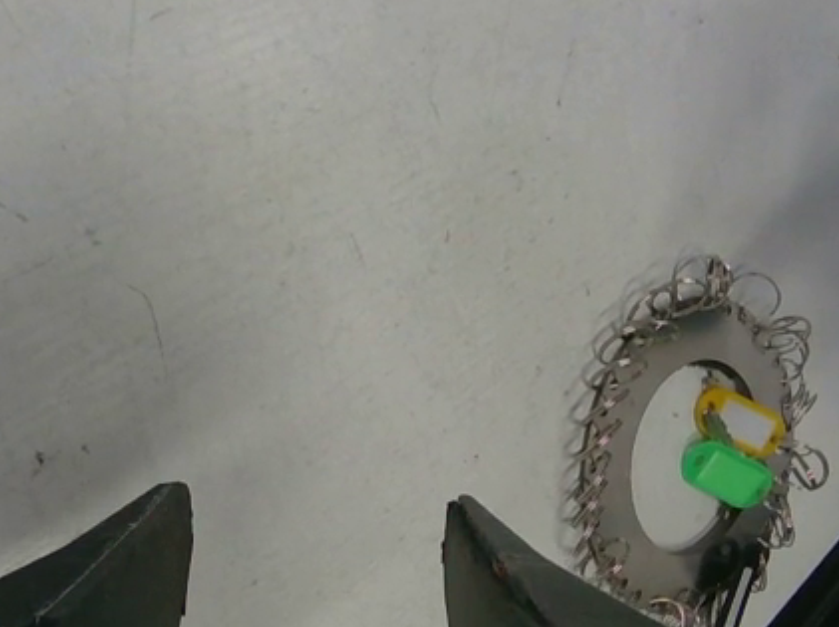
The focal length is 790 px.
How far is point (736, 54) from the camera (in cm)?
33.1
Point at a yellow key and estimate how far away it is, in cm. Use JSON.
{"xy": [754, 426], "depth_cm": 35.4}
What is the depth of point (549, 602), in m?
0.091
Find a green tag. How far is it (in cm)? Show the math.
Position in the image: (718, 468)
Endpoints: (714, 496), (738, 450)
Size in the image = sqrt((738 - 714)^2 + (496 - 450)^2) = 52 px
True size: about 2.3 cm
Depth = focal length * true size / size in the image = 790 * 2.3 / 52 = 34.9 cm
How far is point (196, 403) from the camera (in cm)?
21.6
